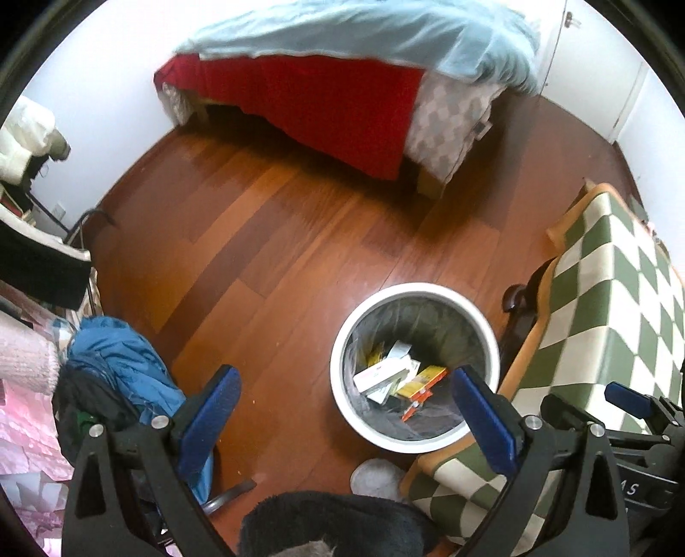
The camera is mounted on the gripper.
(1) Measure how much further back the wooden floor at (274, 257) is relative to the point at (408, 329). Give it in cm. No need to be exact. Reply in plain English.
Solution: Approximately 22 cm.
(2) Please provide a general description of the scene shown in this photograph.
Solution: The photograph looks down into a room with a reddish-brown wooden floor and white walls, with a bed at the top of the view. An open bin containing discarded packaging stands near the centre, beside a cloth-covered surface on the right. Assorted fabrics and garments are piled on the left, and dark gripper parts with blue pads appear along the lower edge.
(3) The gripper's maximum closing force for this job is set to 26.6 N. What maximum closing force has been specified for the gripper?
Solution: 26.6 N.
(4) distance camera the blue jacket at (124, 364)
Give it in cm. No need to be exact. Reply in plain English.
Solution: Somewhere near 42 cm.
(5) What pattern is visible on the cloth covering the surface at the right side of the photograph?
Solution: The cloth bears a green and white checkered pattern.
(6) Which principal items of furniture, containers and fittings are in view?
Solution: A bed, a waste bin, a cloth-covered surface and a door.
